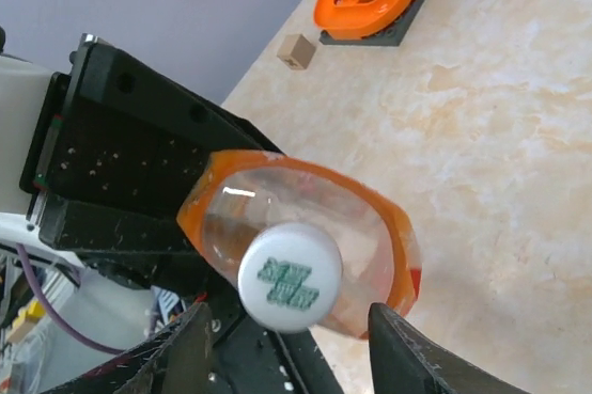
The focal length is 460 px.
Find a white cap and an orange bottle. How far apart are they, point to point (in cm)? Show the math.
White cap: pixel (291, 266), depth ≈ 14.1 cm
Orange bottle: pixel (307, 239), depth ≈ 14.1 cm
Gap across the image ≈ 0.9 cm
Depth gap = 14.1 - 14.1 = 0.0 cm
Total distance = √(gap across the image² + depth gap²) = √(0.9² + 0.0²) = 0.9 cm
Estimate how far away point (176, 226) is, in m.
0.208
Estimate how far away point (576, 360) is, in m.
0.270
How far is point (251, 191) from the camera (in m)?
0.180
